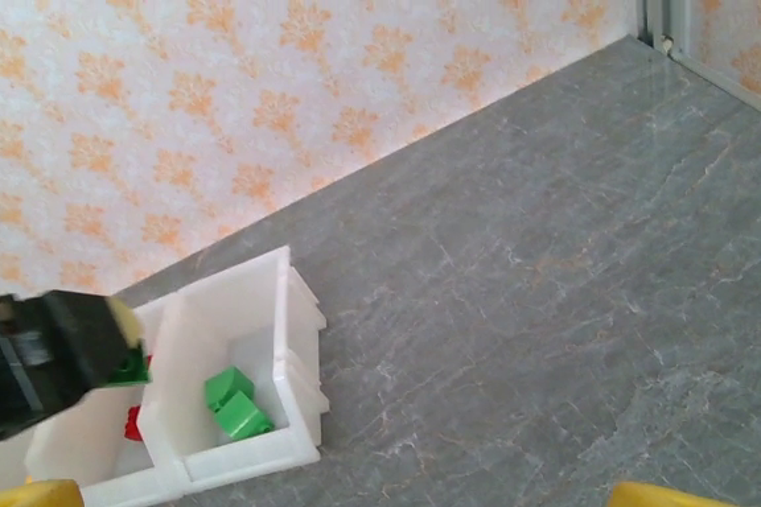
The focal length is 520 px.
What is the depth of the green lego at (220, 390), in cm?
43.3
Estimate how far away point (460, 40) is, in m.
0.565
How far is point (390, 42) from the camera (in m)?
0.558
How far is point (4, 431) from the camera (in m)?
0.269
